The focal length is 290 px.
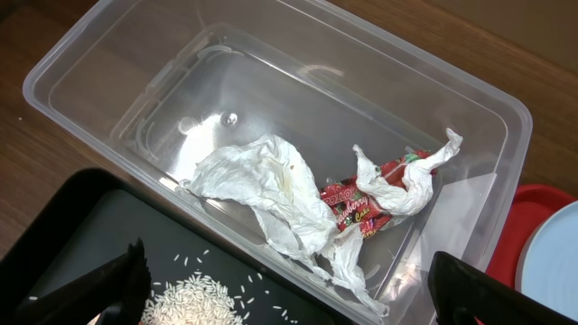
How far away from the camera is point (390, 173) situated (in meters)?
0.266

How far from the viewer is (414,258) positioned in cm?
26.3

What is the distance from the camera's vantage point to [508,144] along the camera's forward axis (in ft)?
0.653

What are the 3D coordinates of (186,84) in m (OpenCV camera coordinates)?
(-0.111, -0.086, 0.316)

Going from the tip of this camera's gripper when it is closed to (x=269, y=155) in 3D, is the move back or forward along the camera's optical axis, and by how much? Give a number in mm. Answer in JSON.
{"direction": "forward", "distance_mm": 160}

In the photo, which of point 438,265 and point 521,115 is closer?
point 438,265

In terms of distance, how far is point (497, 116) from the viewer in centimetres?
21.0

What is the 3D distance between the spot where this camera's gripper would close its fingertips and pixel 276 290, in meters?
0.180

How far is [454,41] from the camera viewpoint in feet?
1.133

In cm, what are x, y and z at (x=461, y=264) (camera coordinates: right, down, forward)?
(4.8, 2.8, 8.1)

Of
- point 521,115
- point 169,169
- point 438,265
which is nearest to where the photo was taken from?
point 438,265

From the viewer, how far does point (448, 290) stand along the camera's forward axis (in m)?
0.084

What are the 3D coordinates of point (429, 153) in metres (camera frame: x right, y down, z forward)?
(0.132, -0.010, 0.276)

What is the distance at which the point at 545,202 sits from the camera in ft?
0.925

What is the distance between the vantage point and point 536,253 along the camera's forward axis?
262mm

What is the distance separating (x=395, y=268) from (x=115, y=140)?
0.965 feet

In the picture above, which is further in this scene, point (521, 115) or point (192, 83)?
point (192, 83)

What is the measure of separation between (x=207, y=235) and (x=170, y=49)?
0.634ft

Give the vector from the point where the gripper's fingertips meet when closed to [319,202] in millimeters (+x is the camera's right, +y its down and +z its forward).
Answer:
(25, -2, 145)

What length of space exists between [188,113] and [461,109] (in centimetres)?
25.4

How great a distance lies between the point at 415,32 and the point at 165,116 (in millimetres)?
302

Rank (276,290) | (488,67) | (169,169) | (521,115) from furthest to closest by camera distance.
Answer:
(488,67) → (169,169) → (276,290) → (521,115)

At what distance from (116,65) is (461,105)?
0.291m

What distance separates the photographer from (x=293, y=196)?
0.808 feet

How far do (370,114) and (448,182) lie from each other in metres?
0.100

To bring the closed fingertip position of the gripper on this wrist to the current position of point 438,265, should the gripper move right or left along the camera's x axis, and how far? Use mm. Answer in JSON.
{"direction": "right", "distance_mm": 47}

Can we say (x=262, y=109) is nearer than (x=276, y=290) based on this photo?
No
